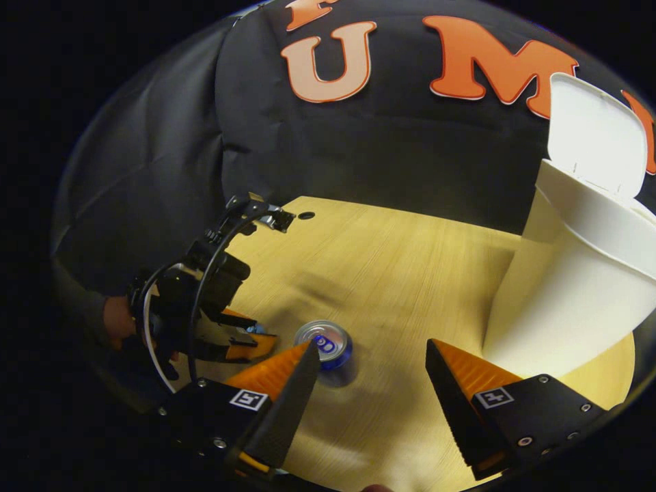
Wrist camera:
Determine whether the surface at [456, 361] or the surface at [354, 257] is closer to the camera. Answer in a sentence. The surface at [456, 361] sits closer.
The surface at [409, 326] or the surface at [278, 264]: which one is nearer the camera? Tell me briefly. The surface at [409, 326], it seems.
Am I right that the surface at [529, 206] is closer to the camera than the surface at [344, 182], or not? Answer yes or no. yes
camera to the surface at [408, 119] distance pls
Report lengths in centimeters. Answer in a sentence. The surface at [408, 119] sits about 40.9cm away.
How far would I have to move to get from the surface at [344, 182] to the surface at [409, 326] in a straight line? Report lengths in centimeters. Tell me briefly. roughly 52.3cm
